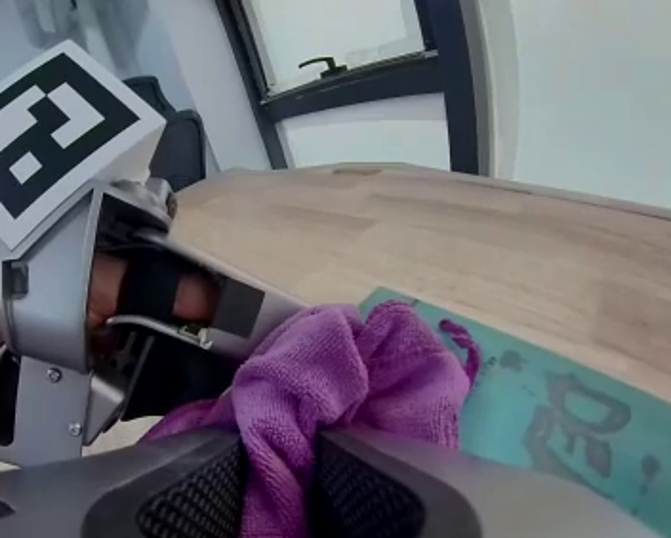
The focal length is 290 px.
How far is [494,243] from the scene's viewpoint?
25.8 cm

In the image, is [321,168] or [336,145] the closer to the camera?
[321,168]

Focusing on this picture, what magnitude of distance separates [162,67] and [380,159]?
3.410 feet

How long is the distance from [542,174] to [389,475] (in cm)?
82.0

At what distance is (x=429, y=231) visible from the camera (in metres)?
0.299

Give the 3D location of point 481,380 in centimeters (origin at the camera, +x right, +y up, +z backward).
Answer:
(6.7, -5.0, -12.1)

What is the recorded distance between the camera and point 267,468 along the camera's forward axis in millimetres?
83

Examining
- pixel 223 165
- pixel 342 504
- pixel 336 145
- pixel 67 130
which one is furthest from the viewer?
pixel 223 165

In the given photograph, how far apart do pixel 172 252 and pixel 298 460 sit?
86 mm

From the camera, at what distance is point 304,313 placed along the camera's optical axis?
0.114 m

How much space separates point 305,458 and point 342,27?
1057 millimetres

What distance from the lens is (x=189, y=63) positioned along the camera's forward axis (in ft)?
2.988

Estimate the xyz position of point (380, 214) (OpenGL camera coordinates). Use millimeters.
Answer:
(56, 67, -357)

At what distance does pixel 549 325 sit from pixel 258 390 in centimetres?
18.9

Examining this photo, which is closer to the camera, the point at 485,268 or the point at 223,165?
the point at 485,268

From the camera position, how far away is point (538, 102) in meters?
0.556

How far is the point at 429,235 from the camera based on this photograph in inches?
11.57

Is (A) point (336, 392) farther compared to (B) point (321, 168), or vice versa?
(B) point (321, 168)

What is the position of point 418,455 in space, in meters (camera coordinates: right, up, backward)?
(0.026, -0.054, -0.075)

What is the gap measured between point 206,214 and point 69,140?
0.525 meters

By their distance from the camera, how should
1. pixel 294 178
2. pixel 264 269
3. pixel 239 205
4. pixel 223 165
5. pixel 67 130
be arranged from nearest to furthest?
pixel 67 130, pixel 264 269, pixel 239 205, pixel 294 178, pixel 223 165

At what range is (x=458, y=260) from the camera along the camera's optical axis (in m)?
0.250

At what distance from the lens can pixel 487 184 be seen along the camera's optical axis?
0.365 metres
